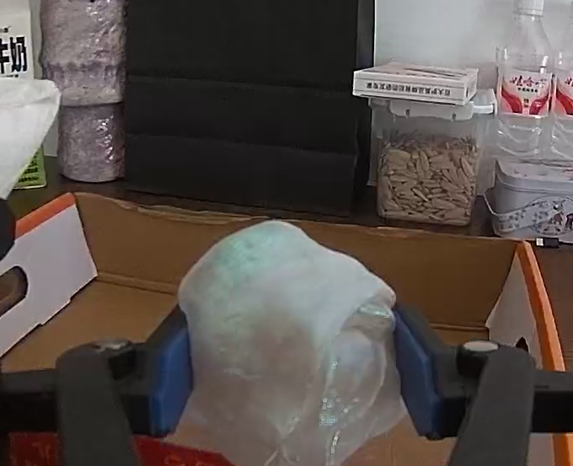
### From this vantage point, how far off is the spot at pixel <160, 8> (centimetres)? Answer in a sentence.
In camera coordinates, the spot at pixel <160, 8> has a depth of 61.4 centimetres.

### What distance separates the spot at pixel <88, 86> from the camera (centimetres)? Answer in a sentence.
The camera sees the spot at pixel <88, 86> at a depth of 65.6 centimetres.

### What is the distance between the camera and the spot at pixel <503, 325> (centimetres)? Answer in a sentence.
The camera is separated from the spot at pixel <503, 325> by 37.3 centimetres.

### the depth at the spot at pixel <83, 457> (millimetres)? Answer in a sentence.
The distance between the lens and the spot at pixel <83, 457> is 66 millimetres.

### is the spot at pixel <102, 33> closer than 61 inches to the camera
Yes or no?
Yes.

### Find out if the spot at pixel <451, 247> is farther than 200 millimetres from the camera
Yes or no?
Yes.

